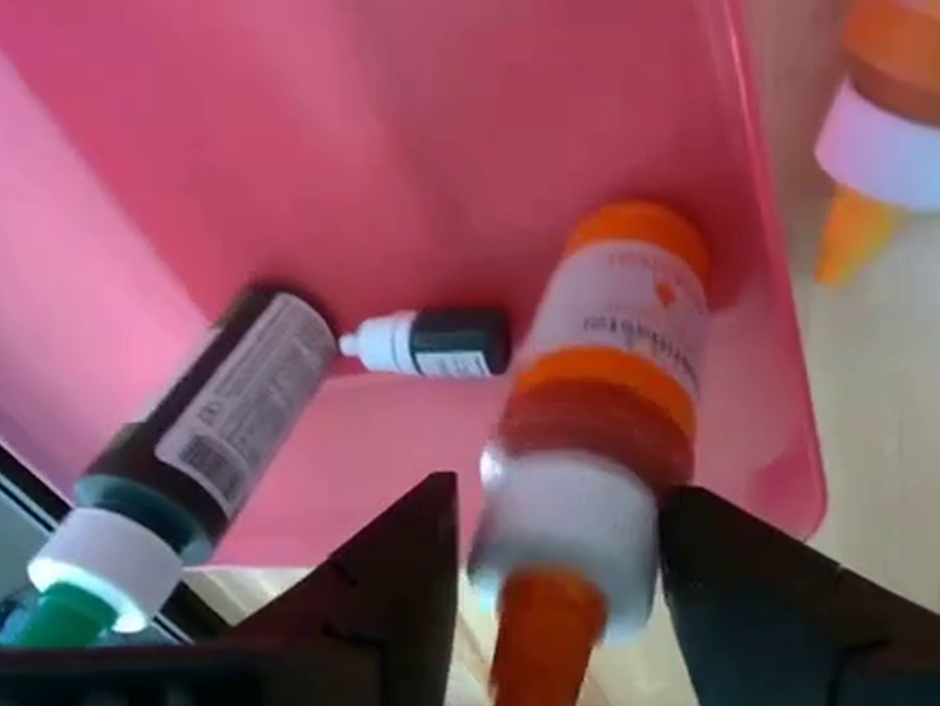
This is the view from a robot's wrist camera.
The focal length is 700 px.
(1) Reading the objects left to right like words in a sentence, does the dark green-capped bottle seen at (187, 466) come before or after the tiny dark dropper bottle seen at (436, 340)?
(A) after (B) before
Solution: B
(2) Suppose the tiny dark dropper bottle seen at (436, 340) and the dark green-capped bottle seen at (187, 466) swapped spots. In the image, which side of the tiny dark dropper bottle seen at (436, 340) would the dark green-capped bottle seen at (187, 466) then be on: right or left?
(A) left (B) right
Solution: B
